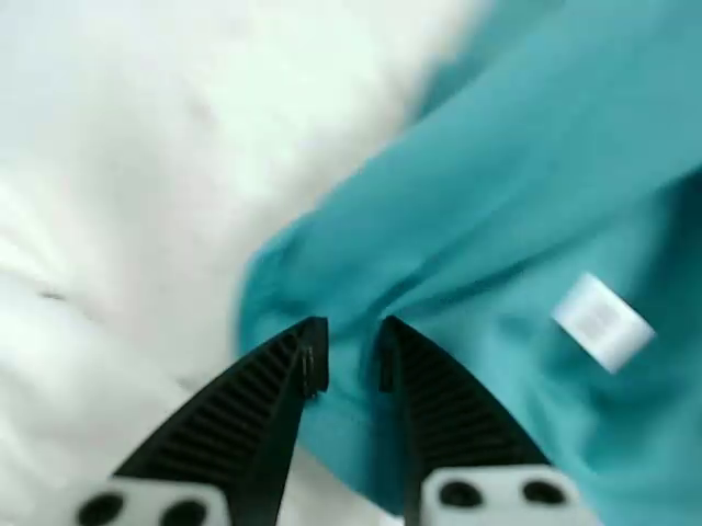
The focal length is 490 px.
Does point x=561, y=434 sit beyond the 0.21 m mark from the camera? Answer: no
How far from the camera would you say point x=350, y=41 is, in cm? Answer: about 15.3 cm
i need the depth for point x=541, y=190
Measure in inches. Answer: about 5.1 in
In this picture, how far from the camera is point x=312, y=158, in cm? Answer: about 15.7 cm
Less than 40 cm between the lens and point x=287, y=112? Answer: yes
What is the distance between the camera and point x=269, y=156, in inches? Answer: about 6.3 in
